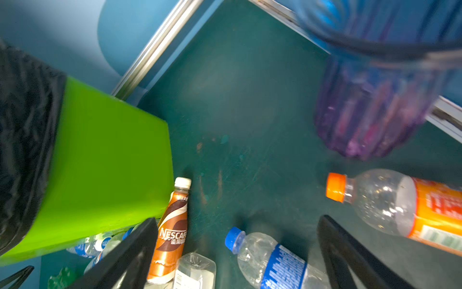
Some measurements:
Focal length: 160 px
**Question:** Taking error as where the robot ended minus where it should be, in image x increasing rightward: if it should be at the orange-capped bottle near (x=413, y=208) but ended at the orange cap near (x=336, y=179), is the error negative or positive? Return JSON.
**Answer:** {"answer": "negative"}

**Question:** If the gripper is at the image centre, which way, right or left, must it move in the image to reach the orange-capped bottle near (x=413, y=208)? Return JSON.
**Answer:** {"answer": "right"}

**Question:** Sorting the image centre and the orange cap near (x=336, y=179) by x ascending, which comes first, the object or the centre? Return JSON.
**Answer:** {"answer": "the centre"}

